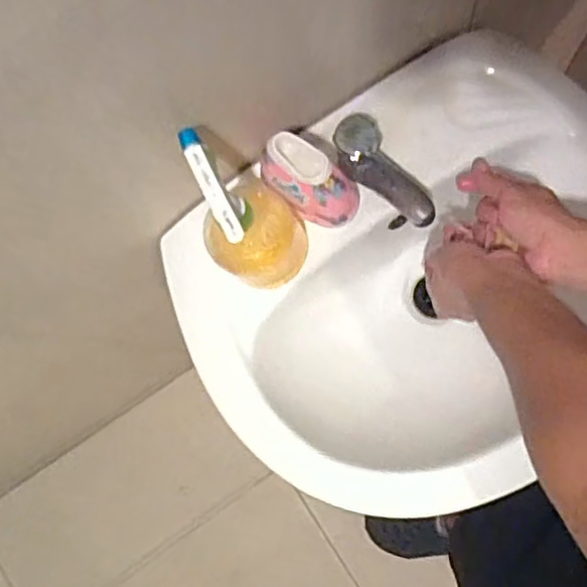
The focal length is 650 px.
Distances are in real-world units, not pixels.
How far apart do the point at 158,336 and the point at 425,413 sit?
0.506 meters

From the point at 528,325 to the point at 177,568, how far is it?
50.80 inches

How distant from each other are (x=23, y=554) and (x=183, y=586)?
352mm

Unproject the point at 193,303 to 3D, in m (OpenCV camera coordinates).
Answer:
(-0.099, 0.008, 0.697)

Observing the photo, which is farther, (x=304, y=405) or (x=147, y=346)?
(x=147, y=346)

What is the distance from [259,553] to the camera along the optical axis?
1.500 metres

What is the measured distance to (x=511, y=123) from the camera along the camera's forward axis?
2.223ft

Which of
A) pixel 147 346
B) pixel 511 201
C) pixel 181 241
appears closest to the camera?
pixel 511 201

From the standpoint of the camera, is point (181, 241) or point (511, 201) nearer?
point (511, 201)

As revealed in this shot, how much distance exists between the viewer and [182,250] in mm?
717

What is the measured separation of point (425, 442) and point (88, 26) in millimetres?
525

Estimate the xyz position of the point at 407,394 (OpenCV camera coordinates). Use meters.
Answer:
(0.133, 0.114, 0.745)

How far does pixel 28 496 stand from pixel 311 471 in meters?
1.109

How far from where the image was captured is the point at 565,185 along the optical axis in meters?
0.676

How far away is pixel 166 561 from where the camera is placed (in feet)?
5.016

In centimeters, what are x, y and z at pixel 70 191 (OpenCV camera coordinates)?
(-18.0, -8.6, 56.5)

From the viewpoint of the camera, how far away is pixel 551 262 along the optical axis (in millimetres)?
545

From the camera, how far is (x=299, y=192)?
0.595 metres

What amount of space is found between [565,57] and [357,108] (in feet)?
2.482

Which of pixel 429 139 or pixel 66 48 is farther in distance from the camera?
pixel 429 139

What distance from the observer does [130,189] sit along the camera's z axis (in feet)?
2.081

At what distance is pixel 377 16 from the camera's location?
2.006 ft

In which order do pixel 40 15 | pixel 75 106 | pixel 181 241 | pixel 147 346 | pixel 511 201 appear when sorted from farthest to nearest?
pixel 147 346 > pixel 181 241 > pixel 511 201 > pixel 75 106 > pixel 40 15
